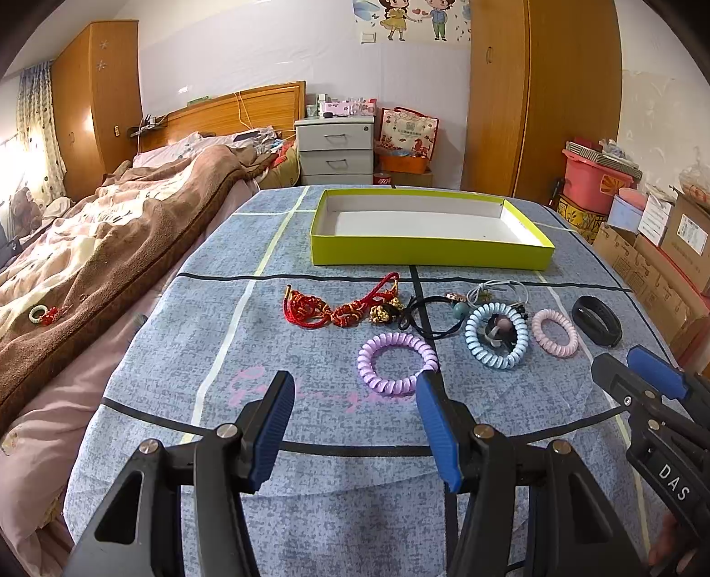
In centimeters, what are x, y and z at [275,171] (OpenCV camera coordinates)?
(-35.7, -53.5, 115.3)

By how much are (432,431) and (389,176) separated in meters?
1.640

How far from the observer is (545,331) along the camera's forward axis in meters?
0.204

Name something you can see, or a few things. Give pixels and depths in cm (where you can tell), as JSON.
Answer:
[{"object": "worktop", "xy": [312, 514], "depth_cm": 10.4}, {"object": "purple coil band", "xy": [396, 365]}, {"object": "empty green tray", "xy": [430, 253], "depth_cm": 27.0}]

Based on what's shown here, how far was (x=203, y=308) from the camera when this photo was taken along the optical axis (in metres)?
0.226

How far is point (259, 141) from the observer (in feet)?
4.480

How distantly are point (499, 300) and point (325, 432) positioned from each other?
0.193 m

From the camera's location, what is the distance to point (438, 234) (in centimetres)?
33.5

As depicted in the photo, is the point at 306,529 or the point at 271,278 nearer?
the point at 306,529

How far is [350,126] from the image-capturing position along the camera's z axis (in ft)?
3.960

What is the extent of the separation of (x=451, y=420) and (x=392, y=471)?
0.068m

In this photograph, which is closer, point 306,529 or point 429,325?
point 306,529

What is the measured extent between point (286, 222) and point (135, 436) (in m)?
0.310

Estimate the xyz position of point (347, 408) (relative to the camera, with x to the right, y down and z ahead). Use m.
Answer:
(-0.004, 0.071, 0.156)

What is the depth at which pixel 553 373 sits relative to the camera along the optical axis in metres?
0.170

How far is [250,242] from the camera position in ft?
1.060

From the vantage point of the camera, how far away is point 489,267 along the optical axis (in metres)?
0.279

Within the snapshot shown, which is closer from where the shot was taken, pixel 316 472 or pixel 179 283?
pixel 316 472
